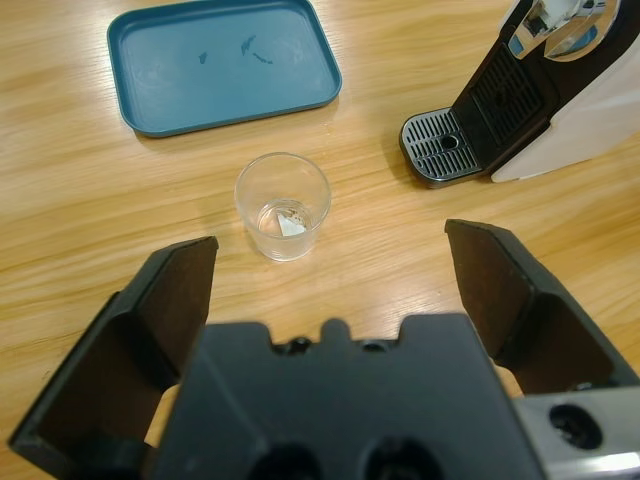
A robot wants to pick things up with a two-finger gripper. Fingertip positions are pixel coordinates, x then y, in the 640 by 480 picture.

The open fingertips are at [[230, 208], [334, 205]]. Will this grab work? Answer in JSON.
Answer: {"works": true}

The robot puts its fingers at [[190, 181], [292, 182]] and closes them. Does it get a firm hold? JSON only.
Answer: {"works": false, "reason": "finger_hits_object"}

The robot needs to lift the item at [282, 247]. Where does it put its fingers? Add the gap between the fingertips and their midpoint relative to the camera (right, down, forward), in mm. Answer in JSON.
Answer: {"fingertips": [[232, 205], [333, 201]], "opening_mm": 86, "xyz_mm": [-37, -47, 254]}

